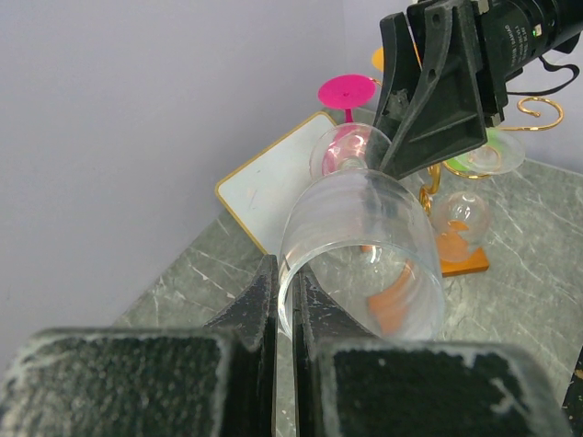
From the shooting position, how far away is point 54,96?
18.75 inches

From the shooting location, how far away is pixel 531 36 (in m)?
0.248

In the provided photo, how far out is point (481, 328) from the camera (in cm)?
58.5

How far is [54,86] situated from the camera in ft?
1.548

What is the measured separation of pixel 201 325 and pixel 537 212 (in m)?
0.787

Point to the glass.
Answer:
(366, 247)

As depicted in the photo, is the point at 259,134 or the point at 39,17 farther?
the point at 259,134

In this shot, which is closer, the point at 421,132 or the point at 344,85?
the point at 421,132

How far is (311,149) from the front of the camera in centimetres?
75.3

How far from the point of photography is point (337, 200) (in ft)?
0.543

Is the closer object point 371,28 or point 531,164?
point 531,164

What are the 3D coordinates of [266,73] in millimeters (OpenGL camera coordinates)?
(-54, 310, -768)

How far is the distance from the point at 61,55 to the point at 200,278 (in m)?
0.449

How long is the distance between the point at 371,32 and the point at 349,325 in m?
0.904

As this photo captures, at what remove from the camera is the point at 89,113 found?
1.703 feet

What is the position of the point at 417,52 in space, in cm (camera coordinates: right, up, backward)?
(9.3, 12.2, -26.4)

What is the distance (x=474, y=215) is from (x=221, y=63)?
50.8 centimetres

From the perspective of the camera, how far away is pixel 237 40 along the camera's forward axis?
2.210ft
